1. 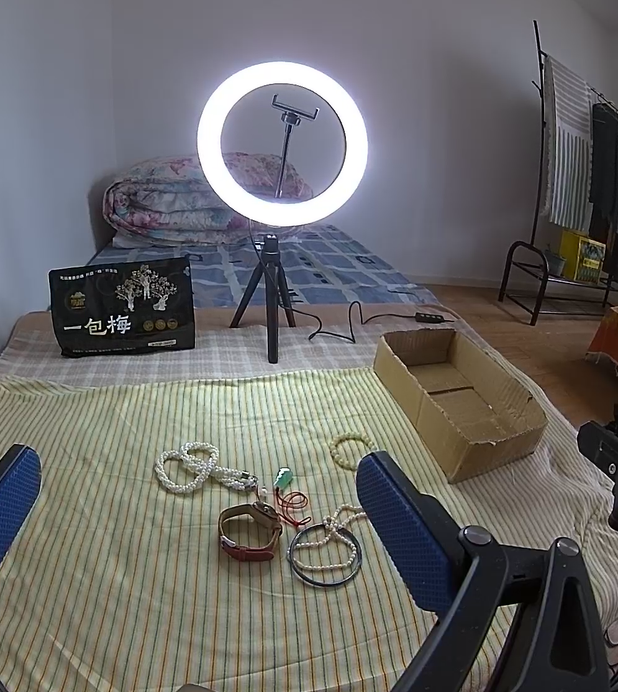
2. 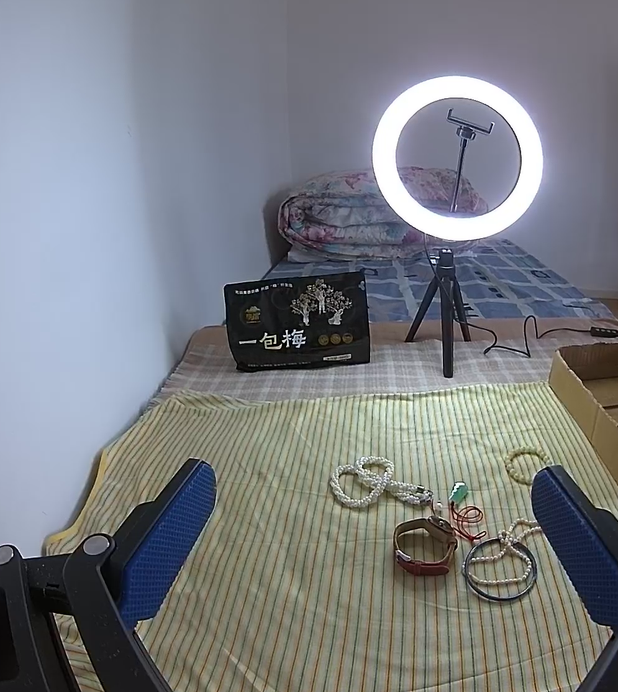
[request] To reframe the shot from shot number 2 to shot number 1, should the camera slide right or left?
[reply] right
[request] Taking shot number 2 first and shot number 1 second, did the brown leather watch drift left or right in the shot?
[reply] left
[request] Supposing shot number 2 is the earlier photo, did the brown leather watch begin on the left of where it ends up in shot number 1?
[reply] no
